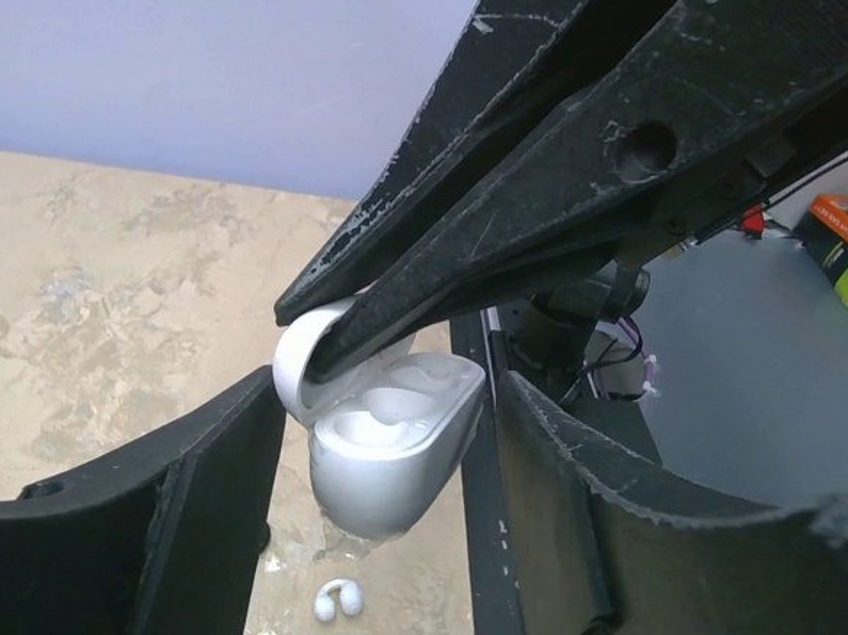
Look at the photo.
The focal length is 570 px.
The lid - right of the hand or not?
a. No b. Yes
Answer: a
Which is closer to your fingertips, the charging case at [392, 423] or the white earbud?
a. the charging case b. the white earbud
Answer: a
